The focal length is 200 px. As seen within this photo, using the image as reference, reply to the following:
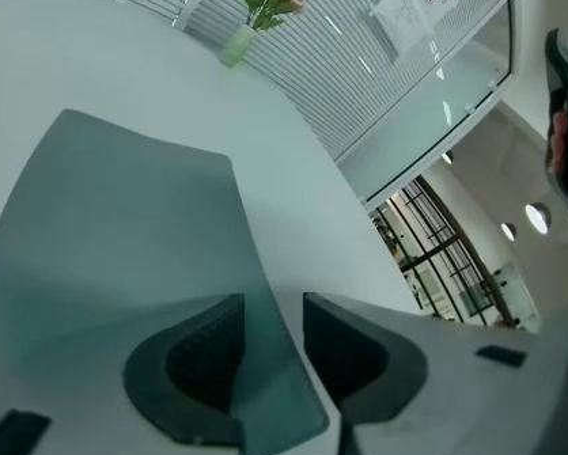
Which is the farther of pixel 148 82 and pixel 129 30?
pixel 129 30

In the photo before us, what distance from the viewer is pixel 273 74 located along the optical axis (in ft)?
2.196

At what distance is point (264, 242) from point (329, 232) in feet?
0.395

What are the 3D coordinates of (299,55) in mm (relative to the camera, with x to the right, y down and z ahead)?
(72, -674, 629)

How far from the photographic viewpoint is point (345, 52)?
65.8cm

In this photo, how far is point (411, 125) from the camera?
1275 mm

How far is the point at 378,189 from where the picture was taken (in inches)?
76.57

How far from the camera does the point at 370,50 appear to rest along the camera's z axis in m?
0.672

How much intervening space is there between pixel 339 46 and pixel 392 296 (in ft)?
2.993

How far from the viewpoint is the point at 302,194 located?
278 millimetres

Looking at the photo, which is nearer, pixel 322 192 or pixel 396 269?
pixel 322 192

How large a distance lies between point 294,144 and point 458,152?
6.014 m

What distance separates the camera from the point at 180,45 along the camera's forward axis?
13.02 inches

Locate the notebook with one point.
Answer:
(105, 238)

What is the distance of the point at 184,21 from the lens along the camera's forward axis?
15.55 inches

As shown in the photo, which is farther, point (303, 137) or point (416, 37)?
point (416, 37)

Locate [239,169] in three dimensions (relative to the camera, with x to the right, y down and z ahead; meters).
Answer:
(-0.048, -0.063, 0.213)

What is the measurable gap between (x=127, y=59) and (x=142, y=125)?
0.168 metres
